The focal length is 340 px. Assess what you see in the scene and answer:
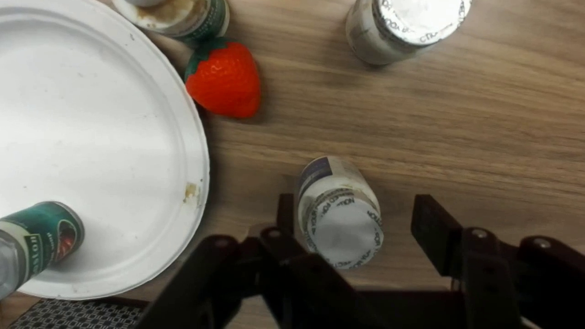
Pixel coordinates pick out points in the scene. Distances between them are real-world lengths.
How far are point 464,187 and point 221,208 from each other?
0.181m

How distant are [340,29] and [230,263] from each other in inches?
6.92

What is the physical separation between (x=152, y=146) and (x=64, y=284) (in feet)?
0.407

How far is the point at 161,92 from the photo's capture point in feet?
0.709

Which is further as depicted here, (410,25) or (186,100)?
(186,100)

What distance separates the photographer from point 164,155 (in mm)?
242

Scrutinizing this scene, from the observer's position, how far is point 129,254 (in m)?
0.253

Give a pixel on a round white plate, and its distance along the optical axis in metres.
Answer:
(119, 128), 0.238 metres

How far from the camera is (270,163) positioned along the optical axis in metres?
0.245

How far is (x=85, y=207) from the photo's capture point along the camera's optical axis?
0.830 ft

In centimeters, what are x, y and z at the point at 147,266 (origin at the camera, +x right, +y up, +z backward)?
(-10.8, -7.4, -24.7)

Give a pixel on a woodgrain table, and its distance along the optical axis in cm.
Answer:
(494, 146), 24.0 cm

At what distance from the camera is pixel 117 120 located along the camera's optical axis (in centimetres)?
23.6

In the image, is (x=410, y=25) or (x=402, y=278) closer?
(x=410, y=25)

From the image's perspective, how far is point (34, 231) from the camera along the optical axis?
0.212 metres

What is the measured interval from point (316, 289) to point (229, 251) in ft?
0.119

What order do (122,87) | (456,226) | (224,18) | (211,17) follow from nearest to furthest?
(456,226) < (211,17) < (224,18) < (122,87)

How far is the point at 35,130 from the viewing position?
23.9 cm

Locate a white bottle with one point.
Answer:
(343,230)

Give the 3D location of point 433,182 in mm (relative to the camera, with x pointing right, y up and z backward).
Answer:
(102, -12, -247)
